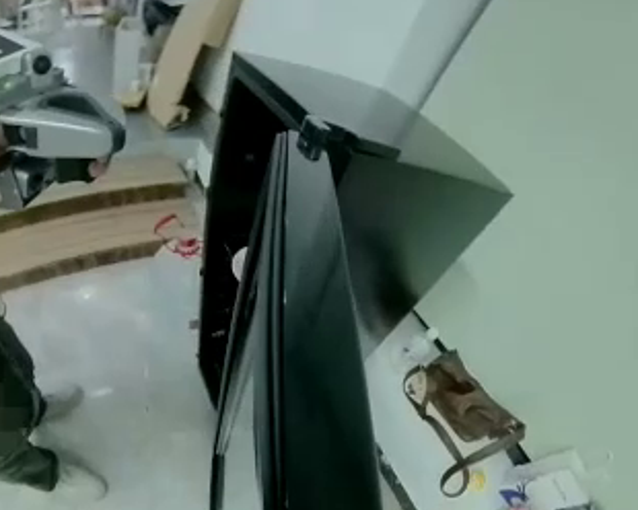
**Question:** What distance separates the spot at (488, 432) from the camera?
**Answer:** approx. 670 mm

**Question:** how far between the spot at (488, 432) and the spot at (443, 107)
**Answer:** approx. 948 mm

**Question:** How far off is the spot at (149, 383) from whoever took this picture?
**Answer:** approx. 981 mm

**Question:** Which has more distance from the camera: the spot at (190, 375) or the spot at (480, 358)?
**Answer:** the spot at (190, 375)

